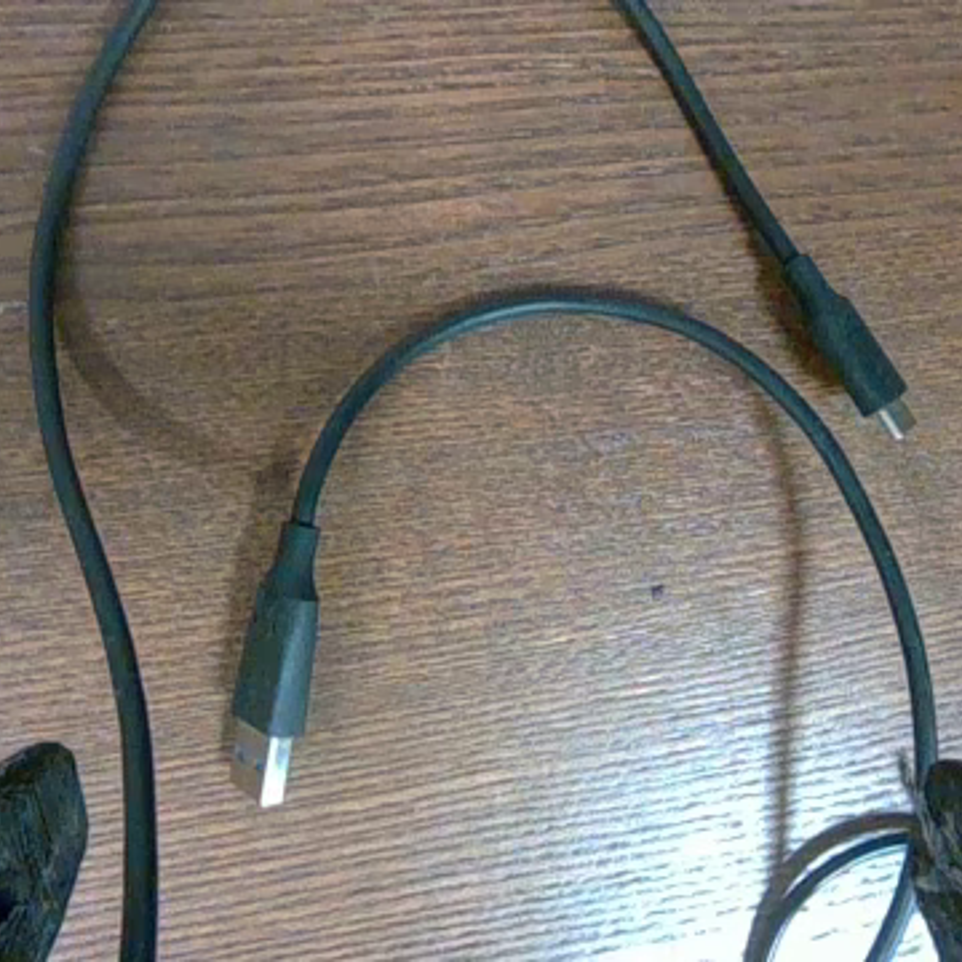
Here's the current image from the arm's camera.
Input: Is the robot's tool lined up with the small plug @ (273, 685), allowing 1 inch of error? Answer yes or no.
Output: no
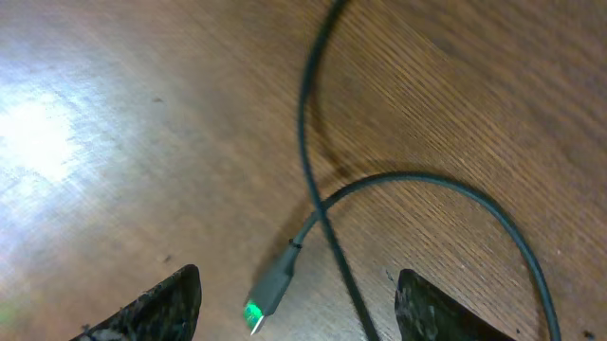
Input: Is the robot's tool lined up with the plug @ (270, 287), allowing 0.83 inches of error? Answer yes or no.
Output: no
